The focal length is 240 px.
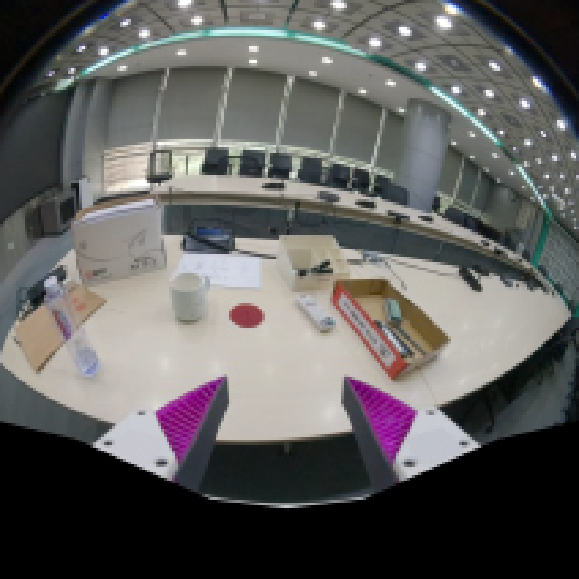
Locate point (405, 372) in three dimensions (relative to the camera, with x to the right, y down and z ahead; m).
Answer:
(0.292, 0.209, 0.523)

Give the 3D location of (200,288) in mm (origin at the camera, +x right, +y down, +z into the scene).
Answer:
(-208, -3, 534)

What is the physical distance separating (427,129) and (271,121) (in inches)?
130.89

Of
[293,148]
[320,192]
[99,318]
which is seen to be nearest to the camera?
[99,318]

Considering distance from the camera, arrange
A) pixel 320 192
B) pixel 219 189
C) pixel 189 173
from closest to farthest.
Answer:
pixel 219 189
pixel 320 192
pixel 189 173

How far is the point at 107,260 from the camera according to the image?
58.6 cm

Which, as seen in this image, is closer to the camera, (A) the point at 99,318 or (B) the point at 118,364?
(B) the point at 118,364

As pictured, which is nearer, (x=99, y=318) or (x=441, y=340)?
(x=99, y=318)

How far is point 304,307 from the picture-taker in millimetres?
664

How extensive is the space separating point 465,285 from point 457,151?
8.06 m

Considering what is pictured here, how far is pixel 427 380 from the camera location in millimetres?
524

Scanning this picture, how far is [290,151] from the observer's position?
4.92 metres

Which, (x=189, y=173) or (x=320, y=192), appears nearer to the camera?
(x=320, y=192)

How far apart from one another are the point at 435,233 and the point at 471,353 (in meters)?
2.12

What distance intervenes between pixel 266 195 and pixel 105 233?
1.55 meters

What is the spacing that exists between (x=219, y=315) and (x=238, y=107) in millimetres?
5260

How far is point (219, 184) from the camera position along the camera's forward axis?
2.08m

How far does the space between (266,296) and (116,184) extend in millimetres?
5478

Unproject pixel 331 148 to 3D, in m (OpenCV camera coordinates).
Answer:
(1.055, -3.497, 5.128)

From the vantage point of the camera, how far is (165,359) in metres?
0.46

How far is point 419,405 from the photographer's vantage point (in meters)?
0.46

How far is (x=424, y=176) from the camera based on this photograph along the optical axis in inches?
144.68

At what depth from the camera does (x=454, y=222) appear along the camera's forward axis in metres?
3.34
